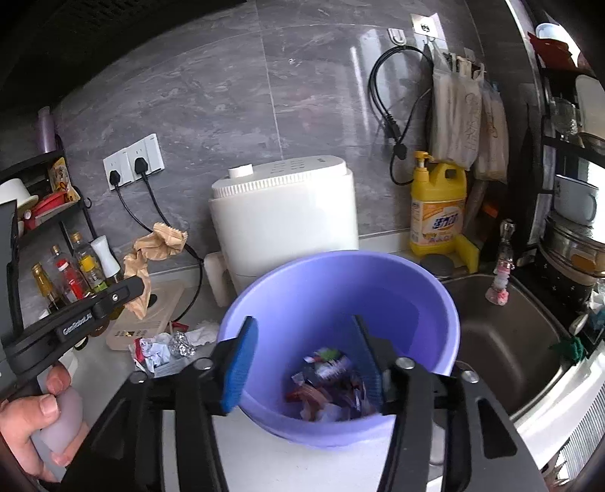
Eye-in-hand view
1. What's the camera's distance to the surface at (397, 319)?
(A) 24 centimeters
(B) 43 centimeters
A
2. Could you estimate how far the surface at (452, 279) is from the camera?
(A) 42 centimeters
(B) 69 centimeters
A
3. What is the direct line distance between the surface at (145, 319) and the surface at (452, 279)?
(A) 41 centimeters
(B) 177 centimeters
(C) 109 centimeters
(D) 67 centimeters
D
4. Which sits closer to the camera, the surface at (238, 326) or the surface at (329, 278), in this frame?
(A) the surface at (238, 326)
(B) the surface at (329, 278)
A
